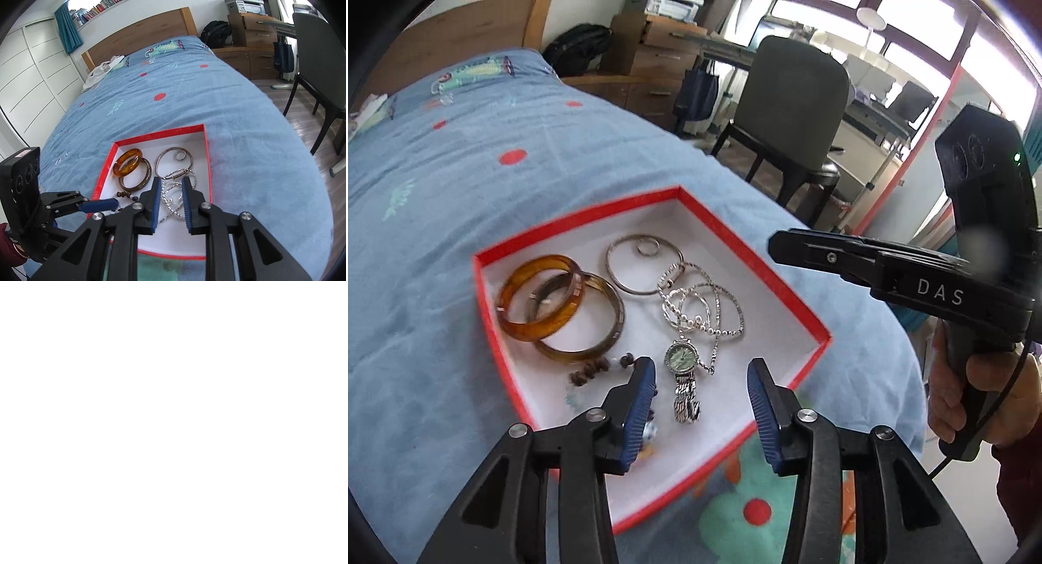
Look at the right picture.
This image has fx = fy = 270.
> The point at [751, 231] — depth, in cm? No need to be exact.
Roughly 30 centimetres.
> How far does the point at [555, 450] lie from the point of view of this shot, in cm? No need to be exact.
About 6 centimetres.
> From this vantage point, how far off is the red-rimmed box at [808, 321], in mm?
Its depth is about 204 millimetres.
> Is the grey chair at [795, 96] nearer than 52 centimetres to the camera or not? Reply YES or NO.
NO.
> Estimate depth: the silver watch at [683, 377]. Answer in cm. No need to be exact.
Estimated at 18 centimetres.
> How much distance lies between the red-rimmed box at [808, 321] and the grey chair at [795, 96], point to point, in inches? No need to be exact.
Close to 34 inches.
